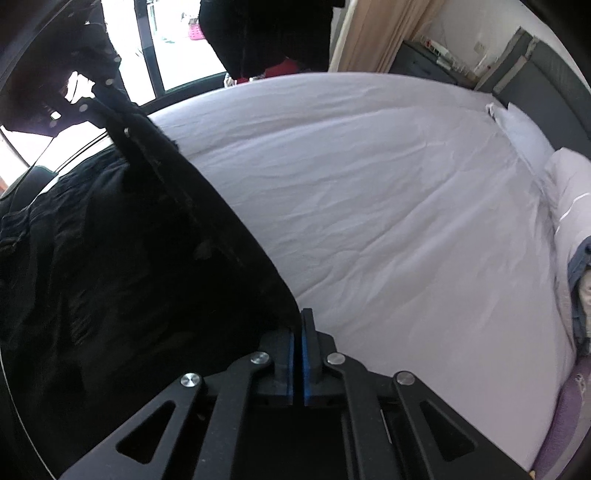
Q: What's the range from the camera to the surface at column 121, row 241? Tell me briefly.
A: From the viewpoint of this photo, the surface at column 121, row 241 is 16.4 centimeters away.
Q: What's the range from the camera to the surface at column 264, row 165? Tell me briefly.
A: From the viewpoint of this photo, the surface at column 264, row 165 is 23.0 centimeters away.
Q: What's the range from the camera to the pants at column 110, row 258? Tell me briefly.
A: From the viewpoint of this photo, the pants at column 110, row 258 is 15.6 centimeters away.
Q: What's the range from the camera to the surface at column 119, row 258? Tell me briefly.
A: From the viewpoint of this photo, the surface at column 119, row 258 is 15.8 centimeters away.
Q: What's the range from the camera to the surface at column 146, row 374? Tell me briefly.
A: From the viewpoint of this photo, the surface at column 146, row 374 is 12.9 centimeters away.
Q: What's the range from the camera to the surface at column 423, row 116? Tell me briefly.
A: From the viewpoint of this photo, the surface at column 423, row 116 is 34.1 centimeters away.
